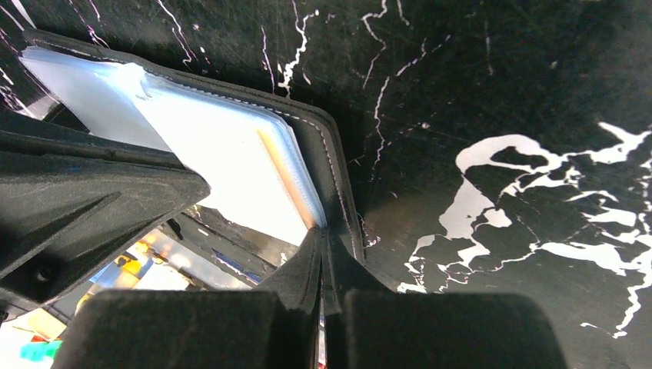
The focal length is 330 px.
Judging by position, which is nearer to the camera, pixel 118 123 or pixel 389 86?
pixel 389 86

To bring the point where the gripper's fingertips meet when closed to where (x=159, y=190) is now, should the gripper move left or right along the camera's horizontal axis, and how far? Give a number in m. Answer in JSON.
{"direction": "left", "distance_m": 0.069}

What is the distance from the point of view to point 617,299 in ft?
0.308

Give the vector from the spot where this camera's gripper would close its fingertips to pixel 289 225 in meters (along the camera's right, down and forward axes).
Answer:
(-0.015, -0.002, 0.001)

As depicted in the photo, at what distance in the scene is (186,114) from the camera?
110 millimetres

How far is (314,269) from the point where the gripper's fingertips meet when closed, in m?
0.057

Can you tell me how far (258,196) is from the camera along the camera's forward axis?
0.458 feet

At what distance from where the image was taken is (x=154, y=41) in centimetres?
11.0

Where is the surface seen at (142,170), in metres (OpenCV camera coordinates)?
(-0.075, -0.007, 0.134)

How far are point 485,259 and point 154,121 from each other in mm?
128

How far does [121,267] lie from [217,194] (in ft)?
2.376

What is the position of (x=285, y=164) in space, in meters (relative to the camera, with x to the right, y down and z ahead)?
(-0.013, -0.008, 0.107)

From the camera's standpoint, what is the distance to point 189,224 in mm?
318

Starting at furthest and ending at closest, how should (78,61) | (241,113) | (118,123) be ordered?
(118,123) > (78,61) > (241,113)

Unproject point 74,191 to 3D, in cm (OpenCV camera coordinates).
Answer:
(-9.3, 0.1, 12.1)

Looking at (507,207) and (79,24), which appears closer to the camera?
(507,207)

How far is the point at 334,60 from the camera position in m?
0.079

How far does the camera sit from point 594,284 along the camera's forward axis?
0.094 meters

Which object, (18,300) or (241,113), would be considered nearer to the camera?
(241,113)

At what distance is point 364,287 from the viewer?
80 millimetres

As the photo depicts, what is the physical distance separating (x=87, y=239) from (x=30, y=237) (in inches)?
0.74

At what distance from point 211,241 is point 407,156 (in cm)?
27.5

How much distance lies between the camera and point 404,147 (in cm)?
9.0

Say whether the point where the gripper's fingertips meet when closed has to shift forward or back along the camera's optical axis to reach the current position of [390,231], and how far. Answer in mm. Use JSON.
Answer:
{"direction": "back", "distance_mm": 20}

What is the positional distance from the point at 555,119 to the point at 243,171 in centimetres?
9.8

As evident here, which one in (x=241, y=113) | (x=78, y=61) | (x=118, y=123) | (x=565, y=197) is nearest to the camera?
(x=565, y=197)

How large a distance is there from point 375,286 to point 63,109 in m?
0.179
